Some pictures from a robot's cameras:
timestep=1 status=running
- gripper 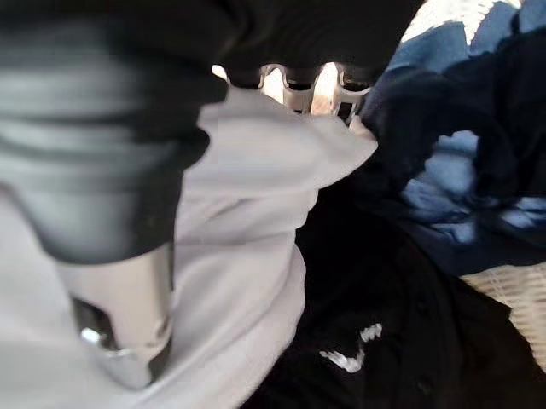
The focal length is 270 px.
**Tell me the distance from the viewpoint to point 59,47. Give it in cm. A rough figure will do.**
4 centimetres

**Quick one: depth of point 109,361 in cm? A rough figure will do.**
8 centimetres

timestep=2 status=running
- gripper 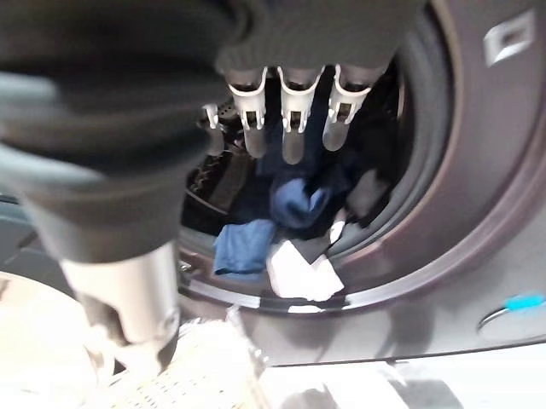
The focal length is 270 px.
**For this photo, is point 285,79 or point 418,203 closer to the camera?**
point 285,79

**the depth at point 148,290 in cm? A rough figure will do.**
7 centimetres

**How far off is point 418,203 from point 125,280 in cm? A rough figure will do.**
28 centimetres

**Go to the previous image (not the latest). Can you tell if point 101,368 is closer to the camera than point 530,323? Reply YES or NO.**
YES

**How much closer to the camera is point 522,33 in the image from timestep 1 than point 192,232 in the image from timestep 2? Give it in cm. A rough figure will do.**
23 centimetres

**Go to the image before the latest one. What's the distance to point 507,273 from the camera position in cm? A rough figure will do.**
21 centimetres

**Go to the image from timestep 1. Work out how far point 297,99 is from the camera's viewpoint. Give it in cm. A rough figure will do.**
12 centimetres

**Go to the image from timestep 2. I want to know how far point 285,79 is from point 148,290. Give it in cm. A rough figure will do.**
12 centimetres

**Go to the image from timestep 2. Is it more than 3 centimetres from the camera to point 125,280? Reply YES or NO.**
YES

